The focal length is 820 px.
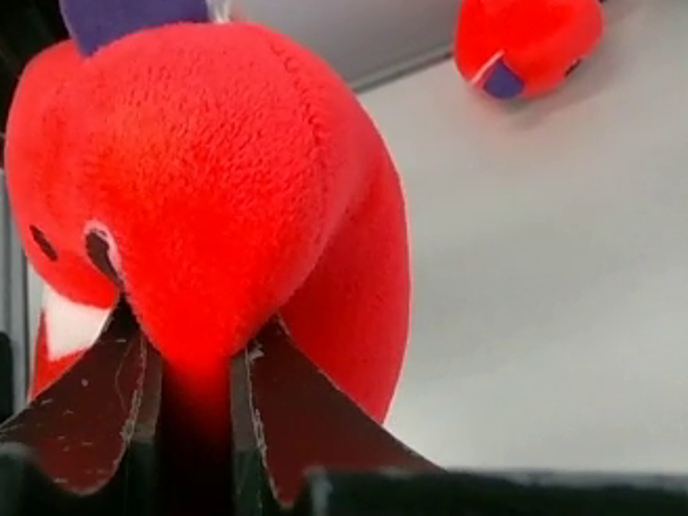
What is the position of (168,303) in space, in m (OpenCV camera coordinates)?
(-0.023, 0.006, 0.106)

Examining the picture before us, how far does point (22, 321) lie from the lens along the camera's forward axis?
27.91 inches

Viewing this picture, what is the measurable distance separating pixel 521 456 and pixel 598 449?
0.047 meters

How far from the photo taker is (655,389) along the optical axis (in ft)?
1.872

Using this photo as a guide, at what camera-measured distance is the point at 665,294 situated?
60.6 cm

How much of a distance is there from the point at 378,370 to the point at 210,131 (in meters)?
0.057

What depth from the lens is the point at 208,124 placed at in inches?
4.33

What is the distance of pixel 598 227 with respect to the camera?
64.8 cm

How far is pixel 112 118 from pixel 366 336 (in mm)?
57

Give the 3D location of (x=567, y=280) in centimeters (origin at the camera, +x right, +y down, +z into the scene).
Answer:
(16.0, 1.4, 62.9)

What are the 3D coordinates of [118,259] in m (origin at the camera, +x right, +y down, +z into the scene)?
(-0.031, 0.000, 0.110)

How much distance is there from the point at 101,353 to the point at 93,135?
3.2 cm

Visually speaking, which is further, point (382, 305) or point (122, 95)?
point (382, 305)

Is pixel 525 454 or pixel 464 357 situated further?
pixel 464 357

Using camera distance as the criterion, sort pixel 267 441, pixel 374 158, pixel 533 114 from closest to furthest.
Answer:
pixel 267 441, pixel 374 158, pixel 533 114

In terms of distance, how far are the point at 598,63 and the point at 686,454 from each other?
0.350 metres

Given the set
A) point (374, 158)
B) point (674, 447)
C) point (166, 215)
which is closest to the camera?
point (166, 215)

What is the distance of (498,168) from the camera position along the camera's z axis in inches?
27.56

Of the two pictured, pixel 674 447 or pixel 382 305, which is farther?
pixel 674 447

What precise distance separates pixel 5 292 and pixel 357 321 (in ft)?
2.208

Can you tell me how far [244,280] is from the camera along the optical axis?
0.108 m

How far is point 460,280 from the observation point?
25.47 inches

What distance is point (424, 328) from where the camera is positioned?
63.0cm
